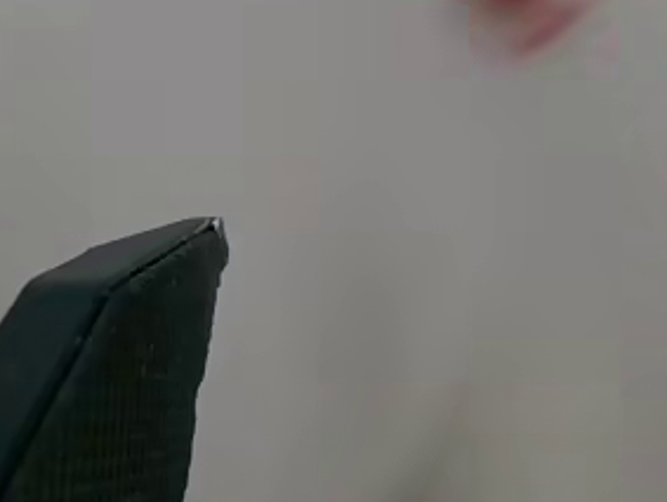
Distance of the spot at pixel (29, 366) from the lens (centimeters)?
roughly 7.0 cm
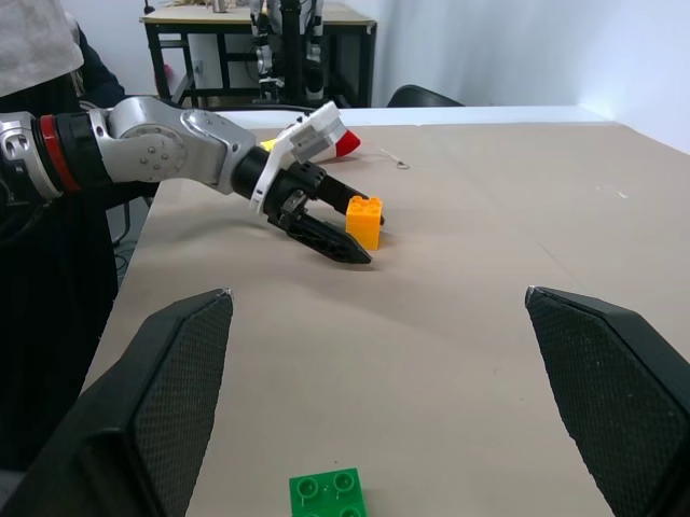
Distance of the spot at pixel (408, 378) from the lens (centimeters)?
roughly 26.8 cm
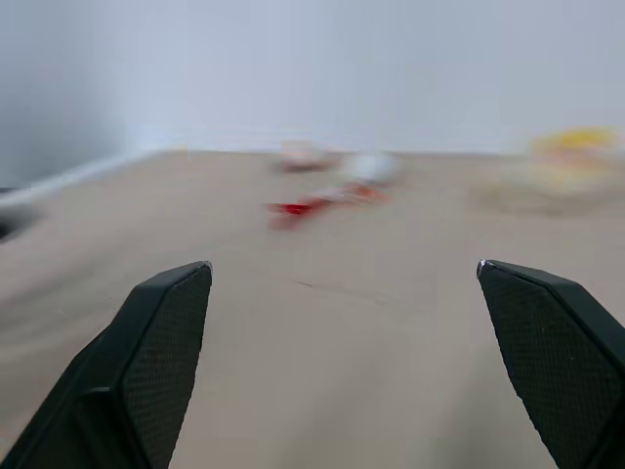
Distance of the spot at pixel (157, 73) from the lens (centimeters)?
roughly 79.3 cm
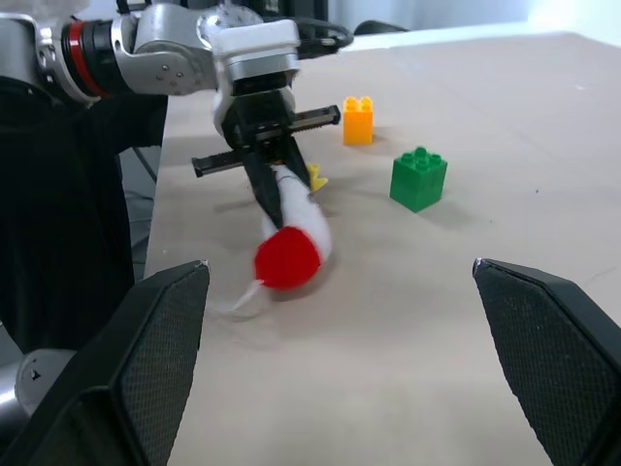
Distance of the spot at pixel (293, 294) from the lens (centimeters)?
roughly 24.3 cm
